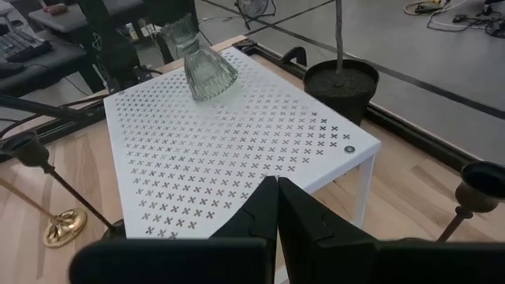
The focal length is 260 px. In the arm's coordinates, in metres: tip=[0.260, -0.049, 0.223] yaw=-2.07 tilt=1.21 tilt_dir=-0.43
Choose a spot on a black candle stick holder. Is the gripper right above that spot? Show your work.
Black candle stick holder: pixel (24, 147)
Where the gripper would land: (295, 269)
Error right in the image ≈ -0.245 m
Error up in the image ≈ 0.110 m
Image right, in the arm's axes = (cos(yaw), sin(yaw)) = (cos(-2.07), sin(-2.07)) = (-0.479, -0.878)
Image up, in the arm's axes = (-sin(yaw), cos(yaw)) = (0.878, -0.479)
Move = error right * image right + error up * image up = -0.245 * (-0.479, -0.878) + 0.110 * (0.878, -0.479) = (0.214, 0.162) m
Goal = tip + move = (0.260, -0.049) + (0.214, 0.162) = (0.474, 0.113) m
Length of the move = sqrt(0.214^2 + 0.162^2) = 0.268 m
Lined up (within 0.02 m)? 0.268 >= 0.02, so no
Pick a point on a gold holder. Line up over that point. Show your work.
Gold holder: pixel (67, 224)
Where the gripper would land: (295, 269)
Error right in the image ≈ -0.360 m
Error up in the image ≈ 0.149 m
Image right, in the arm's axes = (cos(yaw), sin(yaw)) = (cos(-2.07), sin(-2.07)) = (-0.479, -0.878)
Image up, in the arm's axes = (-sin(yaw), cos(yaw)) = (0.878, -0.479)
Move = error right * image right + error up * image up = -0.360 * (-0.479, -0.878) + 0.149 * (0.878, -0.479) = (0.303, 0.245) m
Goal = tip + move = (0.260, -0.049) + (0.303, 0.245) = (0.563, 0.196) m
Length of the move = sqrt(0.303^2 + 0.245^2) = 0.390 m
Already lined up (within 0.02 m)? 0.390 >= 0.02, so no
